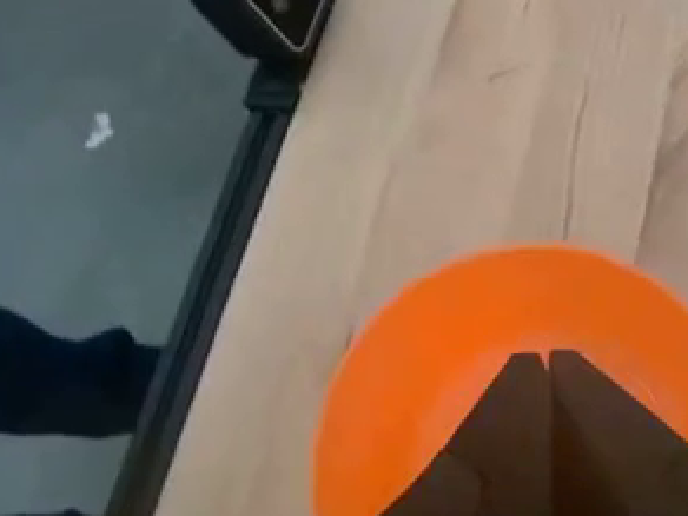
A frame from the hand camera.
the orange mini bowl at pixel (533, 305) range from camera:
223mm
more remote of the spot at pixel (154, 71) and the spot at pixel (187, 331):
the spot at pixel (154, 71)
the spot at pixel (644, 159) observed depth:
254mm
